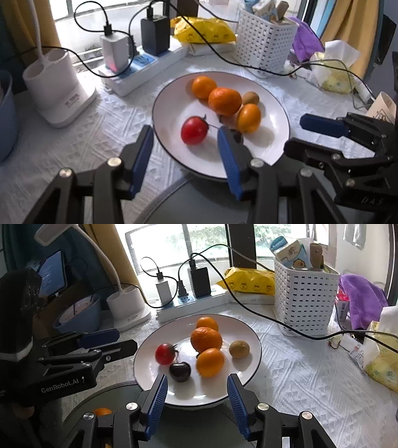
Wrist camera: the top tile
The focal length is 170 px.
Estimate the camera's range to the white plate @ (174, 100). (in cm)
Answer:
About 23.7 cm.
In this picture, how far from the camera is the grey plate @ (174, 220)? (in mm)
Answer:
It's 128 mm away.
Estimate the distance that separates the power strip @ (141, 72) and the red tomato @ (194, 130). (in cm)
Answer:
Just about 13.9 cm.
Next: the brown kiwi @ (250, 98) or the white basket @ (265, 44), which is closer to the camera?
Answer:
Should be the brown kiwi.
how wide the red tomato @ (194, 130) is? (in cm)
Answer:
I'd estimate 3.2 cm.
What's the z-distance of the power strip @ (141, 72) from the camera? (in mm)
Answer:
269 mm or so.
